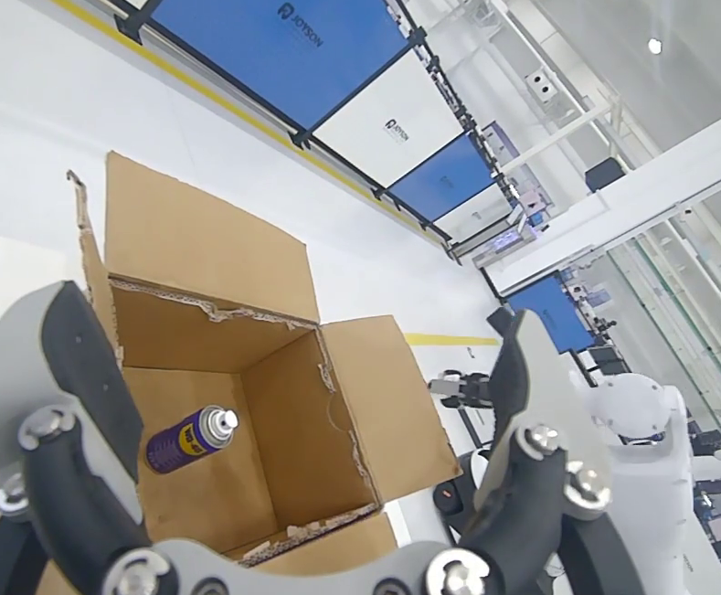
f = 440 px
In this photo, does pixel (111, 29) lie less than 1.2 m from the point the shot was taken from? No.
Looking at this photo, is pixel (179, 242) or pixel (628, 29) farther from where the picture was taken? pixel (628, 29)
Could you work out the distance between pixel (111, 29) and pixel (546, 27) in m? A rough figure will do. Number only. 6.0
